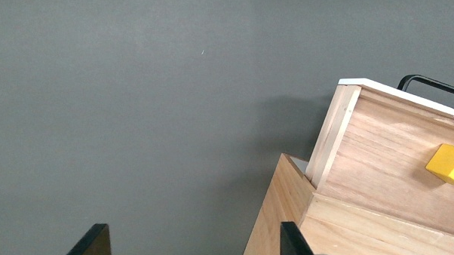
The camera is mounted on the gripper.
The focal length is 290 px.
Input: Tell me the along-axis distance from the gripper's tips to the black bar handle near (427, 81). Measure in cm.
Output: ~27.2 cm.
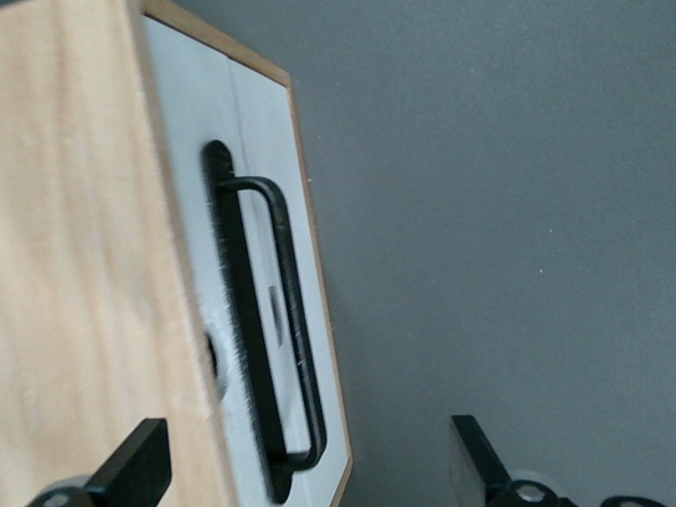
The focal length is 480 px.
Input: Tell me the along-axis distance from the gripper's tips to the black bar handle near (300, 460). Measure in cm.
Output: ~10.5 cm.
